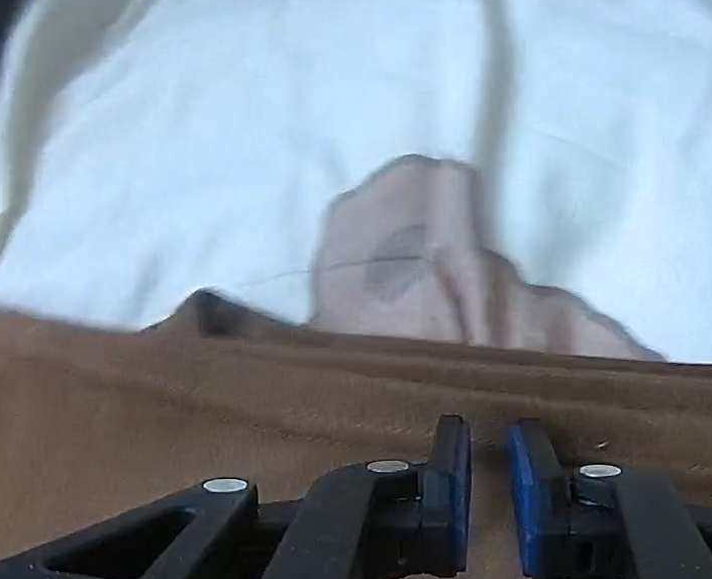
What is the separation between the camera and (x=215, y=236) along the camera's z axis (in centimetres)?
25.5

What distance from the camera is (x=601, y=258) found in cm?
19.1

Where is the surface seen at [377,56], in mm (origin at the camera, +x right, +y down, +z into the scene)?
(6, -84, 262)

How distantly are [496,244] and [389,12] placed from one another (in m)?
0.119

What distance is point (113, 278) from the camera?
269 mm

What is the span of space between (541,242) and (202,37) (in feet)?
0.640

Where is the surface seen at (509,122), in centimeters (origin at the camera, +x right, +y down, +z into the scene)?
(4.6, -5.1, 22.2)

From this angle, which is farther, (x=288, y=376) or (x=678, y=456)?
(x=288, y=376)

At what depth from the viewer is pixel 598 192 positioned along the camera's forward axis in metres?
0.200

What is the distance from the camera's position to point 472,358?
174mm

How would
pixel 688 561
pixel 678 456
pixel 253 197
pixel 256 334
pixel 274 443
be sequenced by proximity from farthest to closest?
1. pixel 253 197
2. pixel 256 334
3. pixel 274 443
4. pixel 678 456
5. pixel 688 561

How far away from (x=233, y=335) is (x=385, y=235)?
54mm

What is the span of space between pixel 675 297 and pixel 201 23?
24.4 cm

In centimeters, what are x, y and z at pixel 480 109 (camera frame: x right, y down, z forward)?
(3.8, -5.7, 22.9)

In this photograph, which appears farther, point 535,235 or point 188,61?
point 188,61

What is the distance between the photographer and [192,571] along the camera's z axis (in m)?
0.073

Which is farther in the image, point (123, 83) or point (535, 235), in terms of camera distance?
point (123, 83)

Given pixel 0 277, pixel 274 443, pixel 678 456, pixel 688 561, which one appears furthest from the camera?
pixel 0 277

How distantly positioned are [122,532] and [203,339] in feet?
0.457

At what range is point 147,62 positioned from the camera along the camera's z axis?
0.323 m

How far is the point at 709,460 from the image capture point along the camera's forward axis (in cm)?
12.2

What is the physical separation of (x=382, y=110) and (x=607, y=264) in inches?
3.86

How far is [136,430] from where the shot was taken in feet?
0.719
